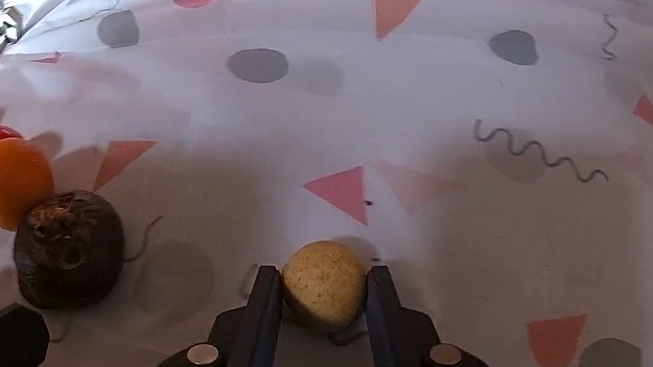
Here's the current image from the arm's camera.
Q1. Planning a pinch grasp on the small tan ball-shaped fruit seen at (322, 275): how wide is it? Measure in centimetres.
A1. roughly 2.4 cm

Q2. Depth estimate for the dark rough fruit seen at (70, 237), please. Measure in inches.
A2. roughly 4.6 in

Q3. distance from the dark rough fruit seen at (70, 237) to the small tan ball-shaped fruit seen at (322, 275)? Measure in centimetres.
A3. roughly 8.6 cm

